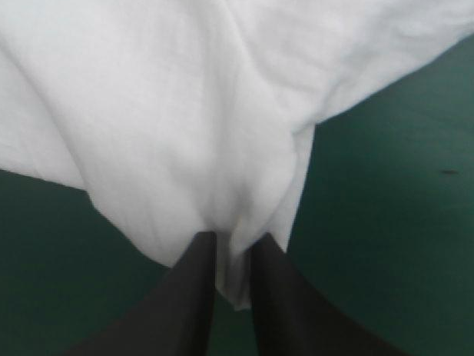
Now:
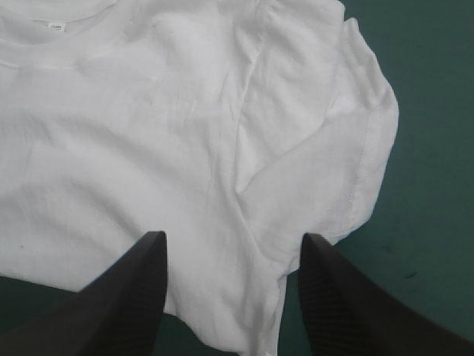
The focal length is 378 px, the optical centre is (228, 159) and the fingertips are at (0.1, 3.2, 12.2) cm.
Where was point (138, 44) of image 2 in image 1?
out of view
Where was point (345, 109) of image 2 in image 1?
out of view
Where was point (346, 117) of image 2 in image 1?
out of view
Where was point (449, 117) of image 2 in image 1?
out of view
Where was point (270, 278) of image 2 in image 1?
[277, 129]
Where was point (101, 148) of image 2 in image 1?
out of view
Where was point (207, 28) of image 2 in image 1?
out of view
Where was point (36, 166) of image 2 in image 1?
out of view
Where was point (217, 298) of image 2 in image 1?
[159, 171]
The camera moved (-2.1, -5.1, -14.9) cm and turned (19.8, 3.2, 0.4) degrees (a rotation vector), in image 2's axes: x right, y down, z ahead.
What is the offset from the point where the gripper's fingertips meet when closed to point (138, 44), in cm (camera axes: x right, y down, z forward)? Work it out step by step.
Match in image 1: out of view, so can't triangulate
Depth by eye ≈ 30.2 cm
Right of the camera = (x - centre x) × depth / focal length = (138 - 228) × 30.2 / 378 = -7.2 cm
Down from the camera = (y - centre y) × depth / focal length = (44 - 159) × 30.2 / 378 = -9.2 cm
From the fingertips = (right, down, depth) - fingertips = (-7.2, -9.2, 30.2) - (0.1, 3.2, 12.2) = (-7.3, -12.4, 18.0) cm
Would closing now pinch that exact spot? no
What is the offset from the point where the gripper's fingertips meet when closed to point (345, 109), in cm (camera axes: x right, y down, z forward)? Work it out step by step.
Match in image 1: out of view, so can't triangulate
Depth by eye ≈ 26.7 cm
Right of the camera = (x - centre x) × depth / focal length = (345 - 228) × 26.7 / 378 = 8.3 cm
Down from the camera = (y - centre y) × depth / focal length = (109 - 159) × 26.7 / 378 = -3.5 cm
From the fingertips = (right, down, depth) - fingertips = (8.3, -3.5, 26.7) - (0.1, 3.2, 12.2) = (8.2, -6.7, 14.5) cm
Would closing now pinch that exact spot? no
